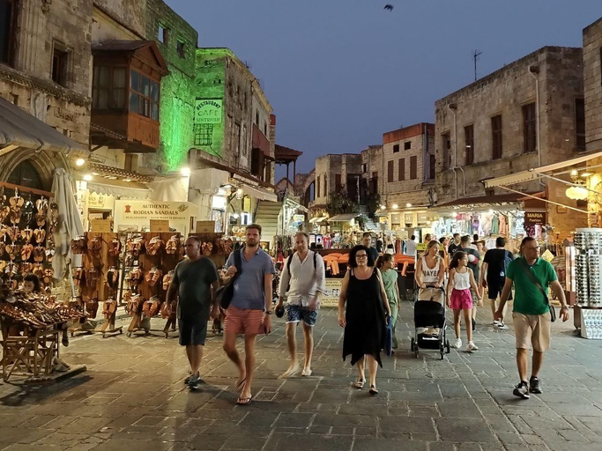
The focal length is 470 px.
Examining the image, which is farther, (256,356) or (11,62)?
(11,62)

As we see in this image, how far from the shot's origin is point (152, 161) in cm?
1833

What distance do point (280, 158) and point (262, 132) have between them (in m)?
5.00

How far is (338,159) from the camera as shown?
45807 millimetres

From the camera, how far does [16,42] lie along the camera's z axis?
1133 cm

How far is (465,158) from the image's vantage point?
24.5m

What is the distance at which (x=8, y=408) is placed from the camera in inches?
194

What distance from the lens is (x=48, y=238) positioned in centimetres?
914

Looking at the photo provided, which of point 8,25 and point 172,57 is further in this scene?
point 172,57

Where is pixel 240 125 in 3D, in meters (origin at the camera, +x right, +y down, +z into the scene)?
(-3.23, -5.33, 25.33)

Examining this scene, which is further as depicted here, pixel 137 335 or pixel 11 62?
pixel 11 62

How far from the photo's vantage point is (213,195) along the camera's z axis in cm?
1570

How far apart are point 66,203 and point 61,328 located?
15.7 feet

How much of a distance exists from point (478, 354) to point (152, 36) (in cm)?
1740

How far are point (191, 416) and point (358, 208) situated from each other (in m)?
35.6

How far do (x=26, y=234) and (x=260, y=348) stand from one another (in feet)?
14.7

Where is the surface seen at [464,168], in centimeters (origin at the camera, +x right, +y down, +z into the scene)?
(850, -296, 2449)

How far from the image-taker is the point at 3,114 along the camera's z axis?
6522 millimetres

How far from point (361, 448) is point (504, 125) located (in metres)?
20.7

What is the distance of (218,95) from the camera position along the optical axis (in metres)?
22.5

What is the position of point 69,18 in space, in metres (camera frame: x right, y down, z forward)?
(-6.28, -5.61, 12.99)

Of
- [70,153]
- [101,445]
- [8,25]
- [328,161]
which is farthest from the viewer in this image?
[328,161]

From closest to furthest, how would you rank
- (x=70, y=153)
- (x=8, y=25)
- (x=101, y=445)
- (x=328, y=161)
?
1. (x=101, y=445)
2. (x=70, y=153)
3. (x=8, y=25)
4. (x=328, y=161)
